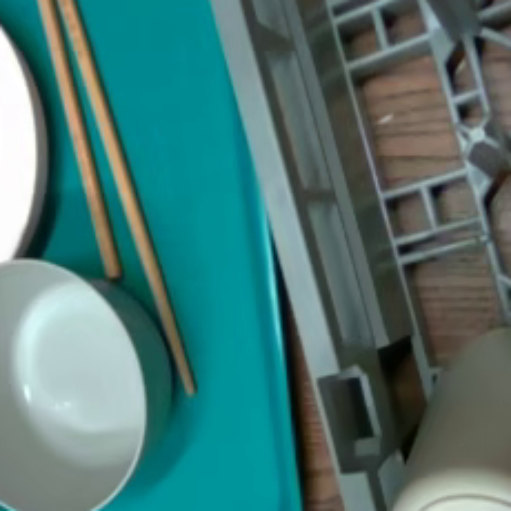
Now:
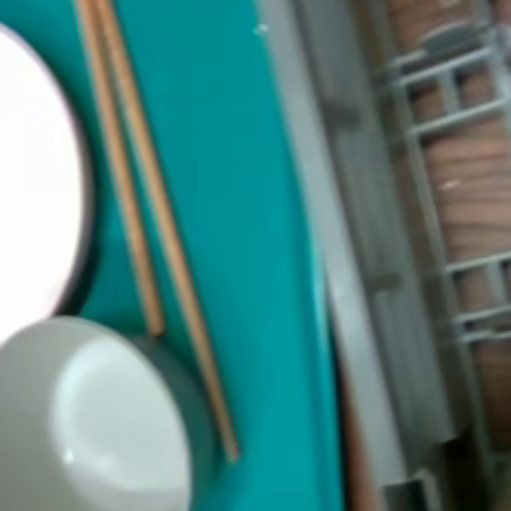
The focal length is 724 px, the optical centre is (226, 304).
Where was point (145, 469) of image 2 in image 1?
[105, 411]
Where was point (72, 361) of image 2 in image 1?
[32, 305]
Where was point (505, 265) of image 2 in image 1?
[436, 191]
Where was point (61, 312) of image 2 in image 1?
[20, 256]
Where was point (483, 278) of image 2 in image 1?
[416, 205]
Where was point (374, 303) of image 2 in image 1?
[307, 213]
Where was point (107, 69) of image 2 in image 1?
[58, 23]
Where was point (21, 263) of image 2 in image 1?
out of view
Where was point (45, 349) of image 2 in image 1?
[5, 293]
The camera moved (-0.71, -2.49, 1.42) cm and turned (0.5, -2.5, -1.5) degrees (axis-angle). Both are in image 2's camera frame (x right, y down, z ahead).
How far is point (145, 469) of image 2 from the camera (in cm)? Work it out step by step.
Same point in image 1: (105, 411)
Lens distortion: small
Without the rotation = (105, 411) rotated by (-0.5, 2.5, 1.5) degrees = (134, 414)
Disparity in y = 414 - 469 = -55 px
Pixels from centre = 414 - 304 = 110 px
Depth = (focal length * move down - pixels from centre * move ahead) / disparity = (724 * (-2.49) - 110 * 1.42) / (-55) = (-1802.76 - 156.2) / (-55) = -1958.96 / (-55) = 35.6 cm
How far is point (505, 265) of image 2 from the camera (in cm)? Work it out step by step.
Same point in image 1: (436, 191)
Lens distortion: small
Without the rotation = (436, 191) rotated by (-0.5, 2.5, 1.5) degrees = (473, 202)
Disparity in y = 202 - 265 = -63 px
Pixels from centre = 202 - 304 = -102 px
Depth = (focal length * move down - pixels from centre * move ahead) / disparity = (724 * (-2.49) - (-102) * 1.42) / (-63) = (-1802.76 - (-144.84)) / (-63) = -1657.92 / (-63) = 26.3 cm
